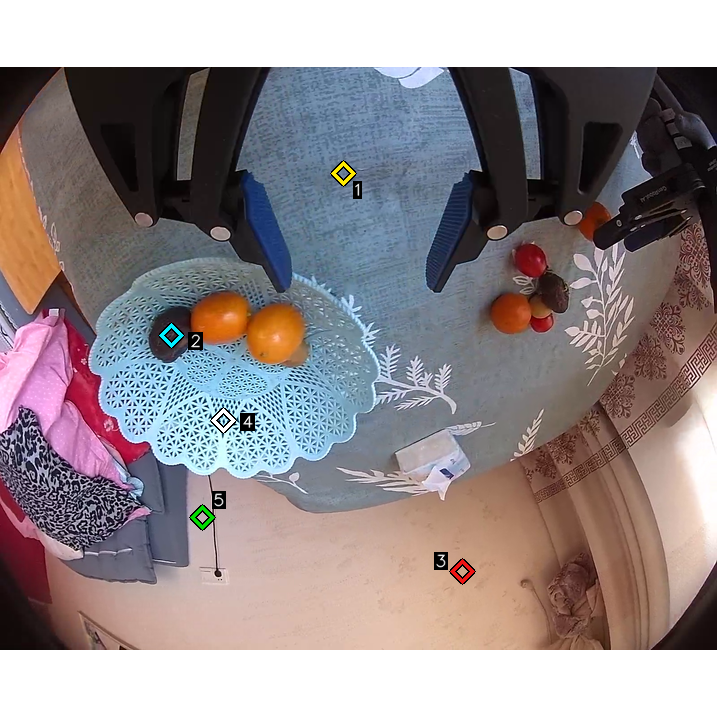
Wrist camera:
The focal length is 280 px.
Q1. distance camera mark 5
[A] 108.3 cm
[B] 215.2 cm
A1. A

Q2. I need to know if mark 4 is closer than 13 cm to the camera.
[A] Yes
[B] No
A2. B

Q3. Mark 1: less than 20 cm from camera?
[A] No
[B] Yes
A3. B

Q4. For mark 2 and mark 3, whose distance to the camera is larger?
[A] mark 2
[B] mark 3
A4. B

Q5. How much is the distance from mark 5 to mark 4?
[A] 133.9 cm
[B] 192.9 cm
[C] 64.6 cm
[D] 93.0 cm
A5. A

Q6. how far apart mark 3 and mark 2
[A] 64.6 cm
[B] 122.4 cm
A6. B

